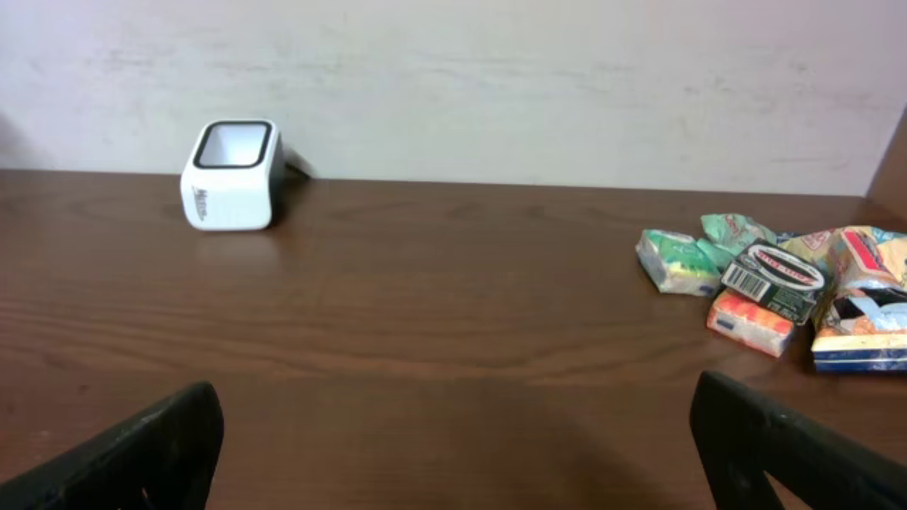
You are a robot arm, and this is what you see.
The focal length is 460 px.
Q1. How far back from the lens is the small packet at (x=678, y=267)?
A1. Roughly 16.0 in.

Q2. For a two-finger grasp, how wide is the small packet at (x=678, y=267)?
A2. 2.5 in

